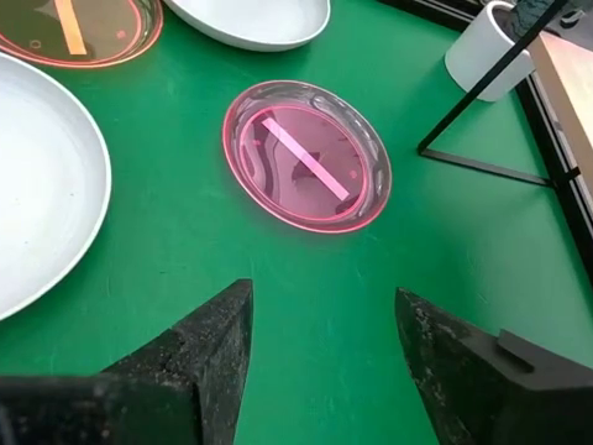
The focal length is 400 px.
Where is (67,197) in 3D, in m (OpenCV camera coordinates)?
(-0.146, -0.016, 0.248)

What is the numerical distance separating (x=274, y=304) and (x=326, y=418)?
3.16 inches

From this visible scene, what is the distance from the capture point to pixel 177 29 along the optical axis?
1.183 ft

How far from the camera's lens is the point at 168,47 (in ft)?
1.138

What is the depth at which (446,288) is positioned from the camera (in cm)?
34.8

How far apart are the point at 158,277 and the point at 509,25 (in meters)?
0.466

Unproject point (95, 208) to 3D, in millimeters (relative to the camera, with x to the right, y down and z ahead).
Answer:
(-123, -9, 239)

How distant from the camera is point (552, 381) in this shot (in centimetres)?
5.8

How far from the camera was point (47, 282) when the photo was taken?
0.211m

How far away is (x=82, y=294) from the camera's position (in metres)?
0.234

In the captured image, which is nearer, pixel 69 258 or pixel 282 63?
pixel 69 258

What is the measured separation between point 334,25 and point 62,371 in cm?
42.6

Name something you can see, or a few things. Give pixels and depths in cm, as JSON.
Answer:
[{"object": "pink plate", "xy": [307, 153], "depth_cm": 35.2}]

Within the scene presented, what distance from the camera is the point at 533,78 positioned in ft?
1.783

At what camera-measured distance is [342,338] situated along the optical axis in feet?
0.948

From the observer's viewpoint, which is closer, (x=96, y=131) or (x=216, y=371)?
(x=216, y=371)

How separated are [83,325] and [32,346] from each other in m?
0.027

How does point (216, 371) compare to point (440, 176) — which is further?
point (440, 176)
